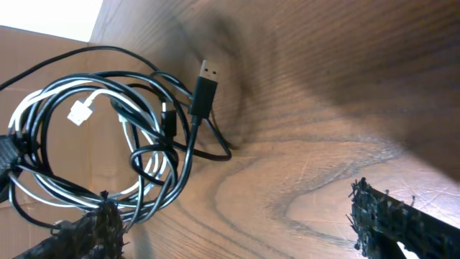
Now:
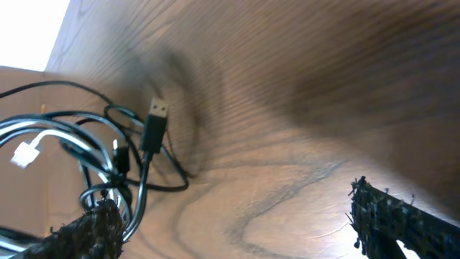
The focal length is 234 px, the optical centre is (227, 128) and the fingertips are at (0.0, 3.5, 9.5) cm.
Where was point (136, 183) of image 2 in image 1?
[183, 147]
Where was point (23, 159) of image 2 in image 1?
[77, 117]
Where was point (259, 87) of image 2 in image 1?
[319, 55]
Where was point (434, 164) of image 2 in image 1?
out of view
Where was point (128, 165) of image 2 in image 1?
[175, 129]
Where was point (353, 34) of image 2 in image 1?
out of view
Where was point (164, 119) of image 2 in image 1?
[215, 83]
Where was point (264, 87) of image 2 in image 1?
[325, 55]
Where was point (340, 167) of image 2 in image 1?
[415, 149]
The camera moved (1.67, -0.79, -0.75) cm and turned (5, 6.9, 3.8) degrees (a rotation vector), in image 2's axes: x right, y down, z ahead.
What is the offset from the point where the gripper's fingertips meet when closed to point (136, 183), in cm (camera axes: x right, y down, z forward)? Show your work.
Same point in image 1: (183, 147)
Lens distortion: small, but the shift is too small to rely on once the turn is undone
Depth: about 17.9 cm
Right of the camera = (x - centre x) * depth / focal length = (136 - 227) * 17.9 / 234 = -7.0 cm
Down from the camera = (y - centre y) * depth / focal length = (183 - 128) * 17.9 / 234 = 4.2 cm
From the fingertips = (right, down, depth) - fingertips = (-7.0, 4.2, 17.9) - (0.0, 3.5, 9.5) = (-7.0, 0.7, 8.4) cm
Is that point where the fingertips would close? no
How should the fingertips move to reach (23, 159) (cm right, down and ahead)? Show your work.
Same point in image 1: (77, 117)
Lens distortion: small, but the shift is too small to rely on once the turn is undone
Depth: about 17.6 cm
Right of the camera: about -15.6 cm
Down from the camera: about 2.3 cm
From the fingertips = (right, down, depth) - fingertips = (-15.6, 2.3, 17.6) - (0.0, 3.5, 9.5) = (-15.6, -1.2, 8.1) cm
Is that point where the fingertips would close? no
